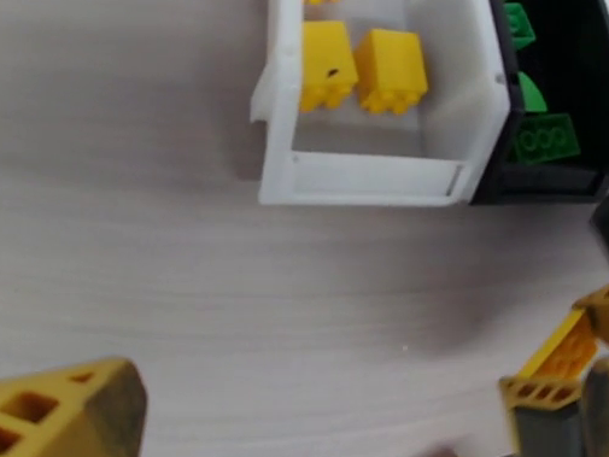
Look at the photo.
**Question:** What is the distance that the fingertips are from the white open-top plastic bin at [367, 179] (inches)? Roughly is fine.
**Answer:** 7 in

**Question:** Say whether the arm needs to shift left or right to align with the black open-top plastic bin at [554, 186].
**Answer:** Right

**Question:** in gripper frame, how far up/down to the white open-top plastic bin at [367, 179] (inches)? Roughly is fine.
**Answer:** Down 2 in

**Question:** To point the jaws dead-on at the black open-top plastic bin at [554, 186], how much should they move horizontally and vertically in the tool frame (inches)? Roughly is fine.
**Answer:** Right 5 in, down 3 in

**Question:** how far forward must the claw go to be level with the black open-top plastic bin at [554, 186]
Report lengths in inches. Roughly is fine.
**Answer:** 8 in

